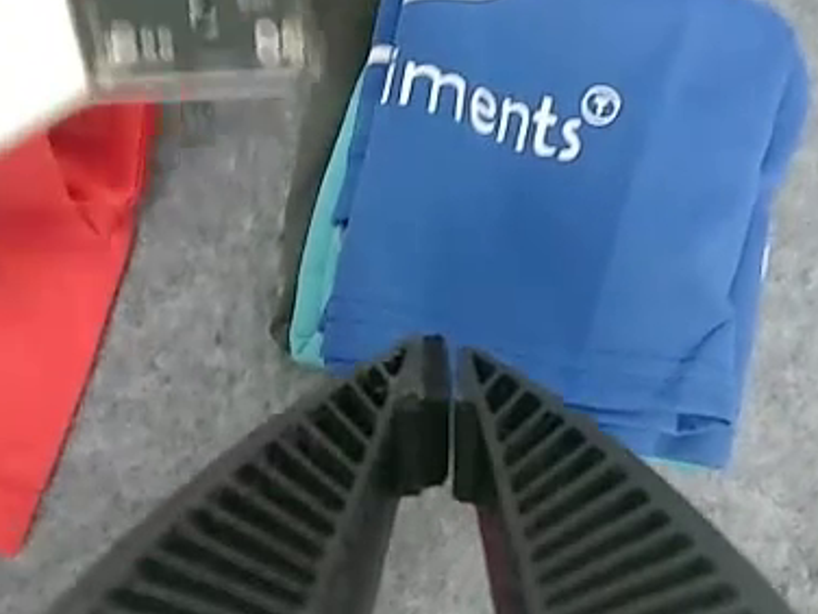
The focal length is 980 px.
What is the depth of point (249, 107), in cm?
32.6
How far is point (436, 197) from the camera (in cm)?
28.7
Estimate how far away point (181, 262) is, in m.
0.306
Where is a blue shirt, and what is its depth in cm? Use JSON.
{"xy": [562, 186], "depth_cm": 29.9}
